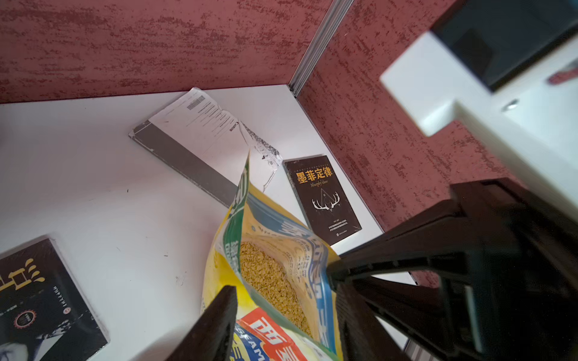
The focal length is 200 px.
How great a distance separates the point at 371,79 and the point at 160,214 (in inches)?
22.26

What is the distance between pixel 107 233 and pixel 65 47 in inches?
10.74

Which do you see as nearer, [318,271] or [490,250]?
[490,250]

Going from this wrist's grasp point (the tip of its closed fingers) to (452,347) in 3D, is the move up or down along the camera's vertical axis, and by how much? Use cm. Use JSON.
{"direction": "down", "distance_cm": 2.0}

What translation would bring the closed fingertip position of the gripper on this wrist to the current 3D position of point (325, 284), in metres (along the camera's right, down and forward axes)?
(0.025, 0.015, 0.039)

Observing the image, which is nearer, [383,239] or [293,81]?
[383,239]

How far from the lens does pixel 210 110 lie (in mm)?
461

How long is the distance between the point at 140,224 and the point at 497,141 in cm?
40.0

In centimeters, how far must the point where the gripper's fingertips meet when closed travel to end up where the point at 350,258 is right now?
4.6

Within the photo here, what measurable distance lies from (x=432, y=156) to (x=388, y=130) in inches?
4.72

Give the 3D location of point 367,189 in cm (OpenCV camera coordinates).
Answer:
(25.4, 3.3, 64.2)

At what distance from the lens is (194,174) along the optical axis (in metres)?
0.386

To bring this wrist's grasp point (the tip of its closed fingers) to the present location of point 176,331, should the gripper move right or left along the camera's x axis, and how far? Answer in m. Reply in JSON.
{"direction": "left", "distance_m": 0.155}

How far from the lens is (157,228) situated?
328 mm

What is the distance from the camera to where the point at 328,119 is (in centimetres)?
67.3

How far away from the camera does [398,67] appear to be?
0.077m

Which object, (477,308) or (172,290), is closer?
(477,308)

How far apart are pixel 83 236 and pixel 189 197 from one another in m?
0.144

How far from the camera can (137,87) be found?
42.4 centimetres

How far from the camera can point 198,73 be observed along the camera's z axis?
475 mm

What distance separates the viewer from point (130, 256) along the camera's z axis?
29.7 centimetres

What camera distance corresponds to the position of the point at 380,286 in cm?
12.5

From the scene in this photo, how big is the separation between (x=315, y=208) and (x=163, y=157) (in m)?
0.327

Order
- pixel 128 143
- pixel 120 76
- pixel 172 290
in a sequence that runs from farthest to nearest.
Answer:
pixel 120 76, pixel 128 143, pixel 172 290

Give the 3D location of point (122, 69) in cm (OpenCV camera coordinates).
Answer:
(-30.7, -19.1, 37.9)

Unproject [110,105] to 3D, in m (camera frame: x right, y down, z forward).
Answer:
(-0.329, -0.129, 0.378)

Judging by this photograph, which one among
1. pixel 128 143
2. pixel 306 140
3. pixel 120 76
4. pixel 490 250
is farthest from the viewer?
pixel 306 140
